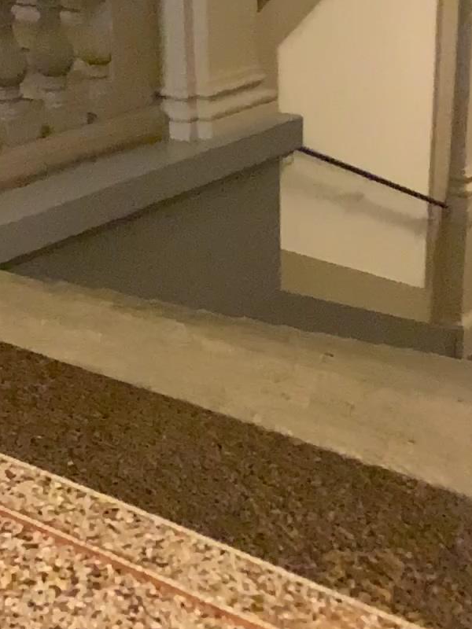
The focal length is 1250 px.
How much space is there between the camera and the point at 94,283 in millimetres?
4516

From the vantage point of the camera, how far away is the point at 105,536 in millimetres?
2566

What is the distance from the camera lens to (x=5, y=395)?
3.19m

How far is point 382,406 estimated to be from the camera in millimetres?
3093

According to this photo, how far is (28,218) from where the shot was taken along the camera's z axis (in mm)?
4670

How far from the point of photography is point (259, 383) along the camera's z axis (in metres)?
3.23

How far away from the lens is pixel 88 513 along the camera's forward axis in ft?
8.70

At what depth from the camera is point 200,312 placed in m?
4.31
